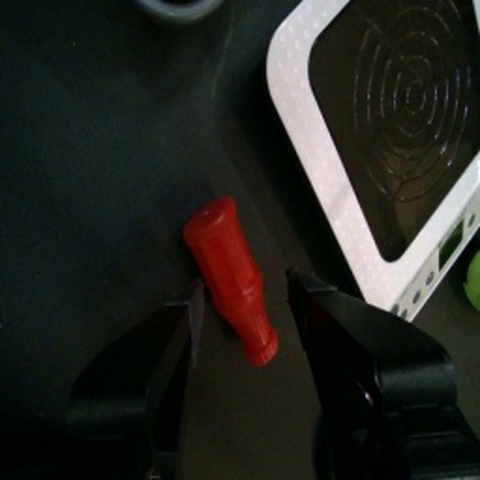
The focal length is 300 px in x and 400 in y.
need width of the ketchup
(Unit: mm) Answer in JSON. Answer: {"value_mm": 26}
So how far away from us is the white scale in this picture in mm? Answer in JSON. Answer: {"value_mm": 156}
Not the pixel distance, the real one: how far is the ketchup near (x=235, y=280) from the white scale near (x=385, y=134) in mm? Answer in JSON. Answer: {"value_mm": 99}
